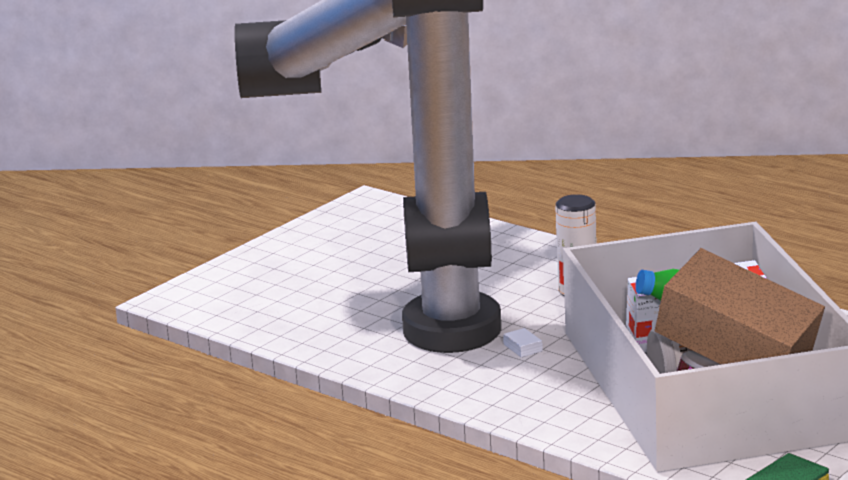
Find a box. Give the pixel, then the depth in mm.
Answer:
(735, 312), 2413 mm

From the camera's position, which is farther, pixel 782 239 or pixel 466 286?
pixel 782 239

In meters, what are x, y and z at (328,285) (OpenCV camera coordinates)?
(-0.132, 0.063, 2.914)

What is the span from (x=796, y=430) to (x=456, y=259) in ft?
1.651

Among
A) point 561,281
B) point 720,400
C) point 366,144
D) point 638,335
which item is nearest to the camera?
point 720,400

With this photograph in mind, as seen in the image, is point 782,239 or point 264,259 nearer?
point 264,259

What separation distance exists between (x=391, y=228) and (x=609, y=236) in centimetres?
195.7

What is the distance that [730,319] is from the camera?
94.79 inches

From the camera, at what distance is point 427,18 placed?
248.7 cm

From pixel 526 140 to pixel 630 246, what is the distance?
2.768 m

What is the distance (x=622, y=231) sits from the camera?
16.428 feet

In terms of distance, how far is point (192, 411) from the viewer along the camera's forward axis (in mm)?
4278

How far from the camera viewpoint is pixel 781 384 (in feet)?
7.805

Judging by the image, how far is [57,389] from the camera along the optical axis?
4.403 m

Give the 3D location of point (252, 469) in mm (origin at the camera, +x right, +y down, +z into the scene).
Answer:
(-330, 441, 4044)

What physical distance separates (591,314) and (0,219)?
299.5cm

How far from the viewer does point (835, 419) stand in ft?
7.915

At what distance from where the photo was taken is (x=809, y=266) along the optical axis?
4765 millimetres
